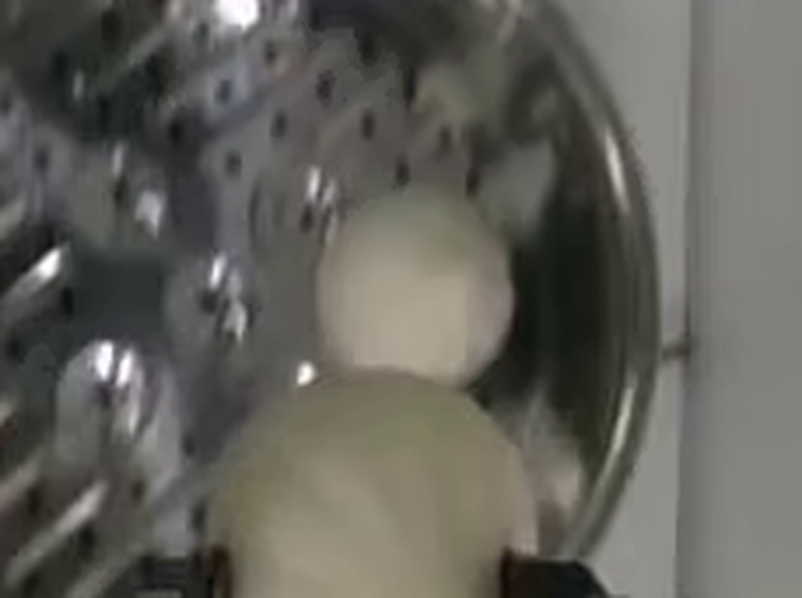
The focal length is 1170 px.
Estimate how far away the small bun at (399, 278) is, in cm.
42.2
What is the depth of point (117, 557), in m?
0.41
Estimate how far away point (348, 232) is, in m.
0.43
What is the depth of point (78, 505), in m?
0.41
